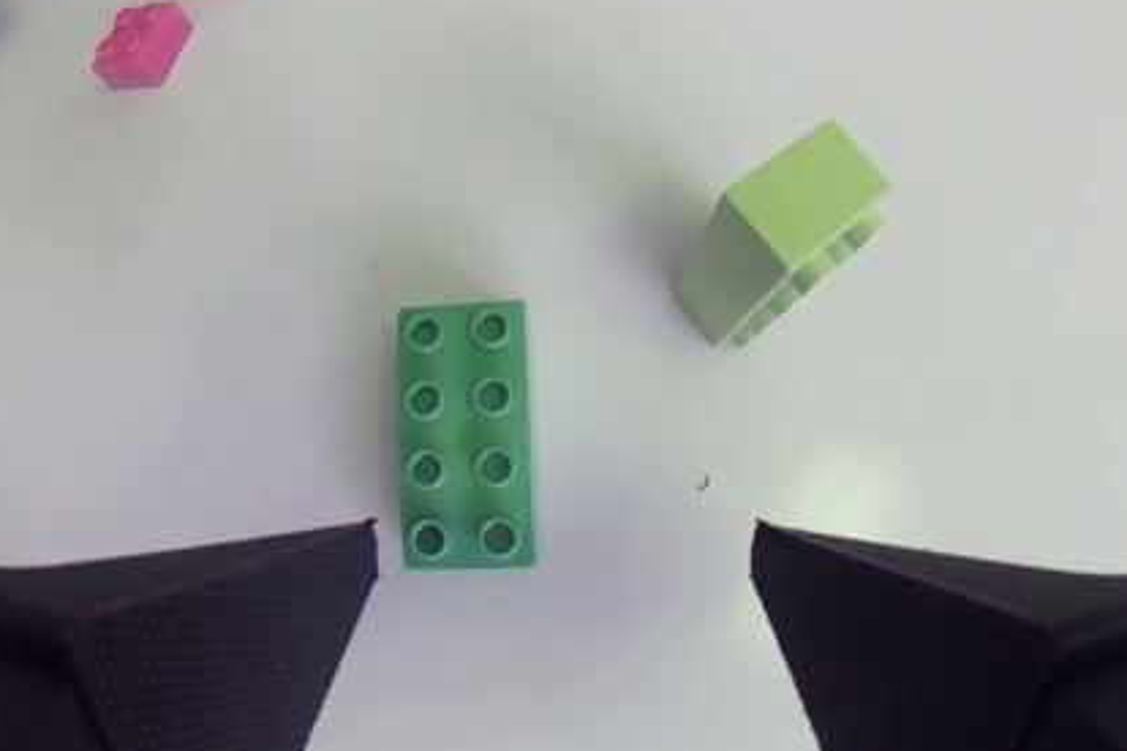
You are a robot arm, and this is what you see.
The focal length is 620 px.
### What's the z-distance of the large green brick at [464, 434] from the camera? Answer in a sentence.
The large green brick at [464, 434] has a depth from the camera of 5.5in.

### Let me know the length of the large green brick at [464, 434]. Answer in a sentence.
Along its longest axis, the large green brick at [464, 434] measures 2.4in.

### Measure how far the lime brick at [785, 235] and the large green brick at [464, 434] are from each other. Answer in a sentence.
The vector from the lime brick at [785, 235] to the large green brick at [464, 434] has a length of 3.2in.

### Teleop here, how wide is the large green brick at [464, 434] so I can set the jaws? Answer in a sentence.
The true width of the large green brick at [464, 434] is 1.2in.

